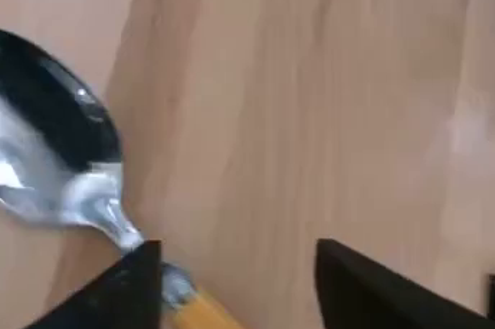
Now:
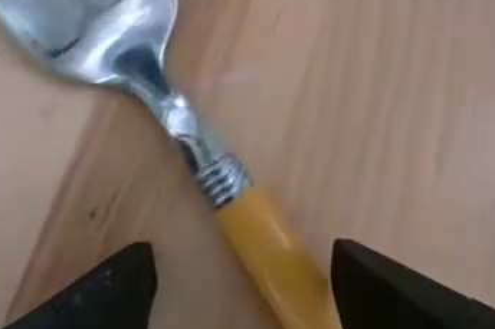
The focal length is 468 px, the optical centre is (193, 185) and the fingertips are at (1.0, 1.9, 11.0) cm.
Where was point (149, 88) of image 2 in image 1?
[107, 222]
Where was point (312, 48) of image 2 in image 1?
[225, 168]
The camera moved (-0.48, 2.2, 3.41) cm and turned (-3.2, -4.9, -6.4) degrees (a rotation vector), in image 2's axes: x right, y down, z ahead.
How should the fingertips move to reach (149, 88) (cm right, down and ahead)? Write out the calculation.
In image 1: (107, 222)
Lens distortion: small
Without the rotation = (107, 222) rotated by (3.2, 4.9, 6.4) degrees = (146, 188)
Shift in y = 188 - 88 = 100 px
Pixels from centre = 188 - 185 = 3 px
Depth = (focal length * move down - pixels from centre * move ahead) / shift = (468 * 2.2 - 3 * 3.41) / 100 = (1029.6 - 10.23) / 100 = 1019.37 / 100 = 10.2 cm
Right of the camera = (x - centre x) * depth / focal length = (149 - 193) * 10.2 / 468 = -1.0 cm
Down from the camera = (y - centre y) * depth / focal length = (88 - 185) * 10.2 / 468 = -2.1 cm
Offset = (right, down, depth) - fingertips = (-1.0, -2.1, 10.2) - (1.0, 1.9, 11.0) = (-2.0, -4.0, -0.8) cm
Between the fingers? no
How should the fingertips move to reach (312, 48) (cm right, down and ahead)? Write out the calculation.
In image 1: (225, 168)
Lens distortion: small
Without the rotation = (225, 168) rotated by (3.2, 4.9, 6.4) degrees = (269, 147)
Shift in y = 147 - 48 = 99 px
Pixels from centre = 147 - 185 = -38 px
Depth = (focal length * move down - pixels from centre * move ahead) / shift = (468 * 2.2 - (-38) * 3.41) / 99 = (1029.6 - (-129.58)) / 99 = 1159.18 / 99 = 11.7 cm
Right of the camera = (x - centre x) * depth / focal length = (312 - 193) * 11.7 / 468 = 3.0 cm
Down from the camera = (y - centre y) * depth / focal length = (48 - 185) * 11.7 / 468 = -3.4 cm
Offset = (right, down, depth) - fingertips = (3.0, -3.4, 11.7) - (1.0, 1.9, 11.0) = (2.0, -5.3, 0.7) cm
Between the fingers? no
